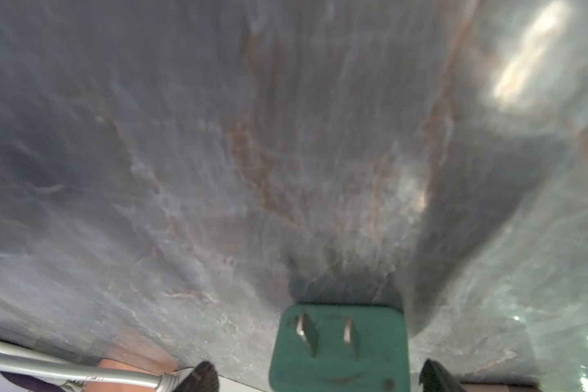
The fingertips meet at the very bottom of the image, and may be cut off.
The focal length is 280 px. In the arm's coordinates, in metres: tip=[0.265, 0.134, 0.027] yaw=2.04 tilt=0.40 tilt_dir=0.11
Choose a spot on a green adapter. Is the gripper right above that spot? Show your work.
Green adapter: at (340, 364)
Where the gripper would land: (325, 323)
Gap right in the image ≈ 0.007 m
Gap up in the image ≈ 0.019 m (measured in the arm's xy plane; from this camera angle, the point appears below the landing spot)
Image right, in the arm's axes = (cos(yaw), sin(yaw)) = (cos(2.04), sin(2.04)) = (-0.452, 0.892)
Image up, in the arm's axes = (-sin(yaw), cos(yaw)) = (-0.892, -0.452)
Move = gap right × image right + gap up × image up = 0.007 × (-0.452, 0.892) + 0.019 × (-0.892, -0.452) = (-0.020, -0.002) m
Goal = tip + move = (0.265, 0.134) + (-0.020, -0.002) = (0.245, 0.132) m
Distance to move = √((-0.020)² + (-0.002)²) = 0.02010 m
Lined up (within 0.02 m)? 0.02010 ≥ 0.02, so no
